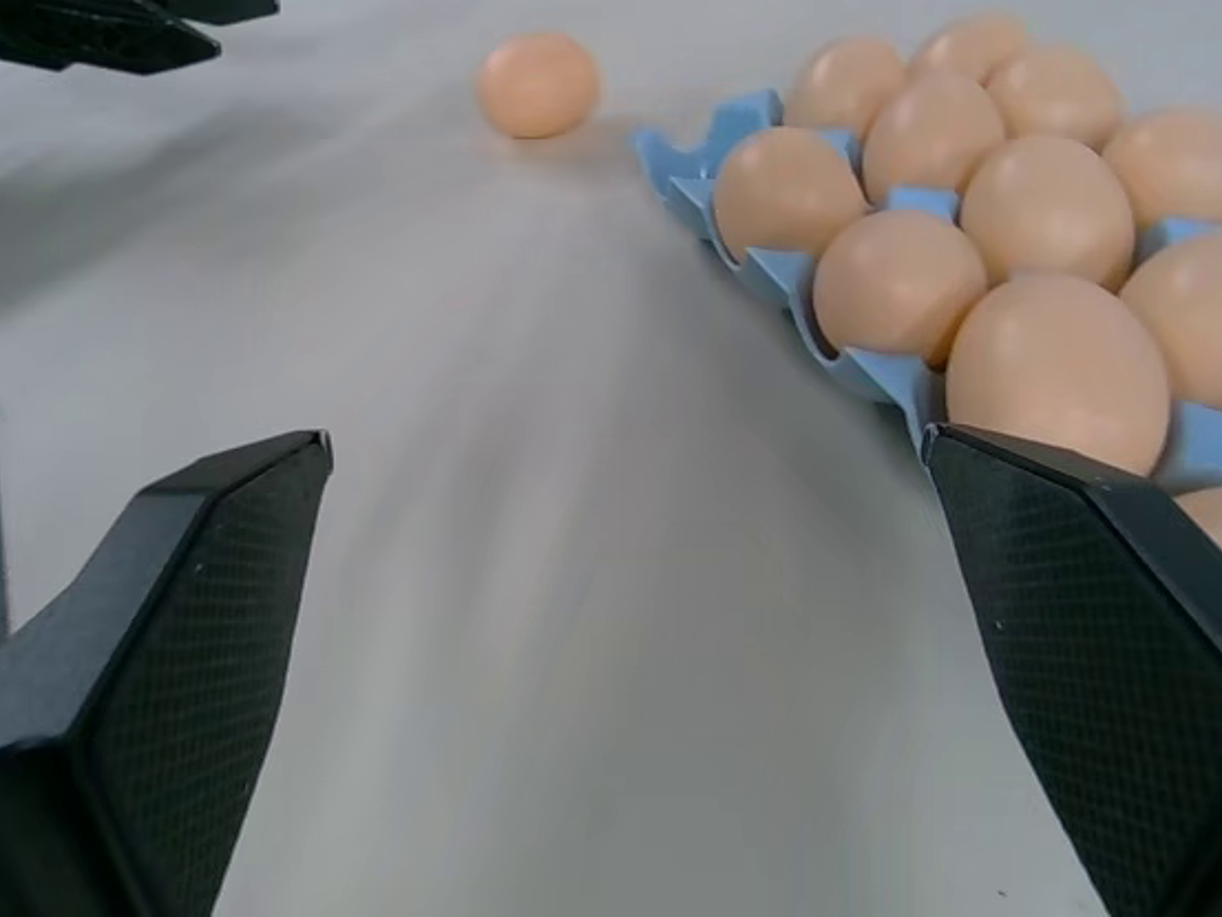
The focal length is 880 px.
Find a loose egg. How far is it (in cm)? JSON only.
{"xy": [542, 82], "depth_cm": 33.5}
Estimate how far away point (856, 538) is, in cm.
20.0
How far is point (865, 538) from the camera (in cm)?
20.0
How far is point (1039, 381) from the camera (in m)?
0.17
